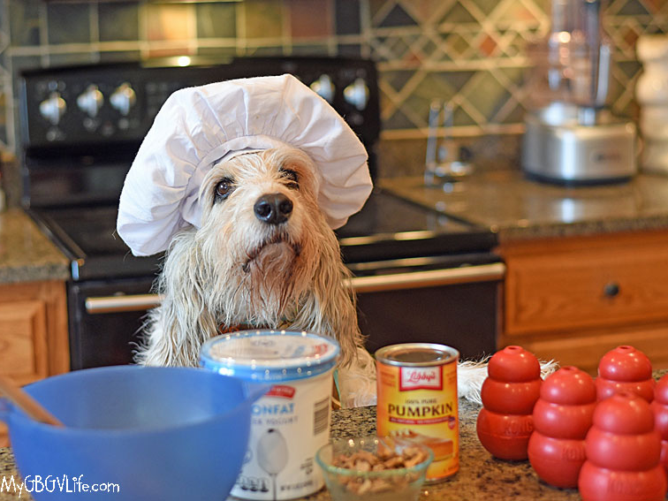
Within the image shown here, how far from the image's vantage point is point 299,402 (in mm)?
793

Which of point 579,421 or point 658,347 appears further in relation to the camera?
point 658,347

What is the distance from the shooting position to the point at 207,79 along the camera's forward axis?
2322 mm

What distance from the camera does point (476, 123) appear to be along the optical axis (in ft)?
9.13

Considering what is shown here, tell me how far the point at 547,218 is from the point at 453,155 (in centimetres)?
62

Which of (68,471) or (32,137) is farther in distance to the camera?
(32,137)

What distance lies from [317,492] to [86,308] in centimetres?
108

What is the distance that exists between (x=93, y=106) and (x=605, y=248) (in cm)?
126

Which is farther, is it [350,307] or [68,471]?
[350,307]

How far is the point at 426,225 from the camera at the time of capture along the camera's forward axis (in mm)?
2077

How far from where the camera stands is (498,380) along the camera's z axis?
90 centimetres

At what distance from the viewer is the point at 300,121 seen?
120cm

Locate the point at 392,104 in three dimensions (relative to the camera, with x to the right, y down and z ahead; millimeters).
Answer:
(168, -416, 2695)

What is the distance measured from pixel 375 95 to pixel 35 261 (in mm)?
1035

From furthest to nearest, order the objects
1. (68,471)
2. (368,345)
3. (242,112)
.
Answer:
(368,345) → (242,112) → (68,471)

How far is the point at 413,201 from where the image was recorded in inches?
94.2

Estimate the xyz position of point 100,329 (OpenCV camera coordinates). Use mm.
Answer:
(-444, 149, 1805)

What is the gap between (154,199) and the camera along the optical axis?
1.17 m

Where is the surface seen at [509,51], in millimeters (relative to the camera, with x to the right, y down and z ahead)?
(513, -581, 2755)

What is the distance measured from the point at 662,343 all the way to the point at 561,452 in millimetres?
1562

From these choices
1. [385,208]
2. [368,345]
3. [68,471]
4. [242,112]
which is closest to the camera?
[68,471]

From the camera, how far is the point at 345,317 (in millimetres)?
1288

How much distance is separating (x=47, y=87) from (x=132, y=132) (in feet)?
0.73
